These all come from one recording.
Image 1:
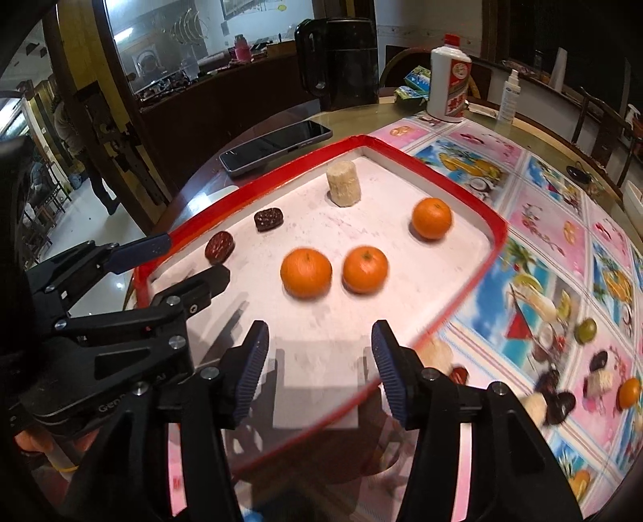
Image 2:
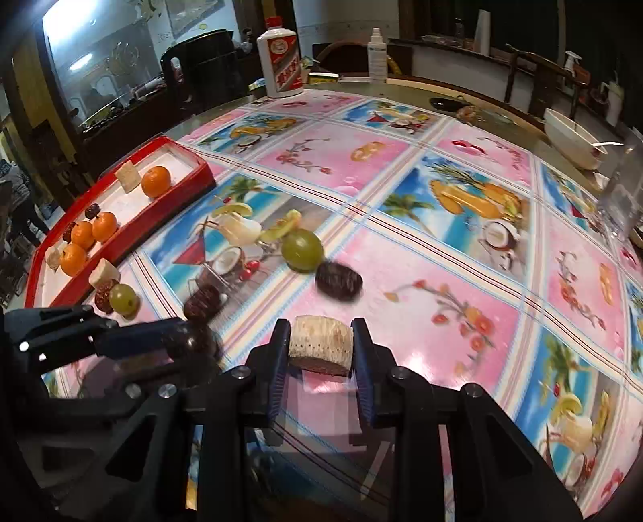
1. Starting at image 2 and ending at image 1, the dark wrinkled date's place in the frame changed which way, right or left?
left
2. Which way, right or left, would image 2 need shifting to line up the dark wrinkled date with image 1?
left
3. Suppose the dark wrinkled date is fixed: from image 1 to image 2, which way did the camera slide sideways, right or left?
left
